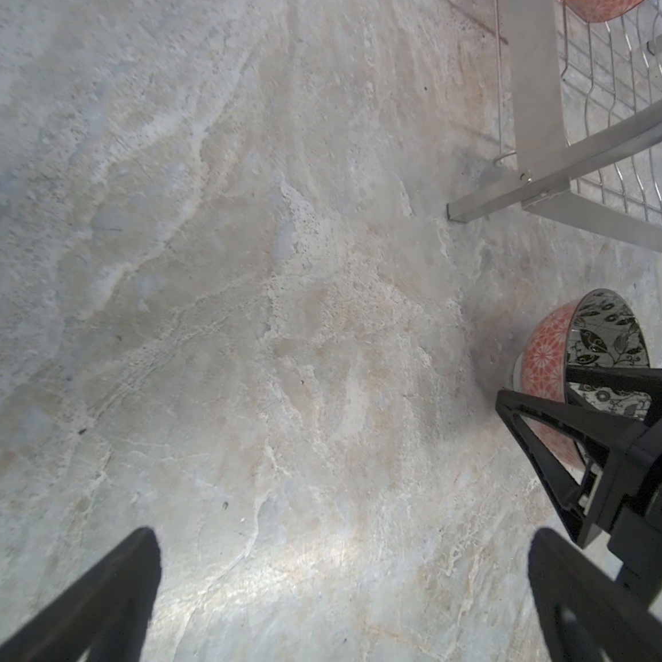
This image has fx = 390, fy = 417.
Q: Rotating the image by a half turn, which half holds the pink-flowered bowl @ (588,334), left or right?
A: left
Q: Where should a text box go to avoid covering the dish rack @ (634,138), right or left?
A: left
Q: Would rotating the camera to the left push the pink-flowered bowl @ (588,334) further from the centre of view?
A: yes
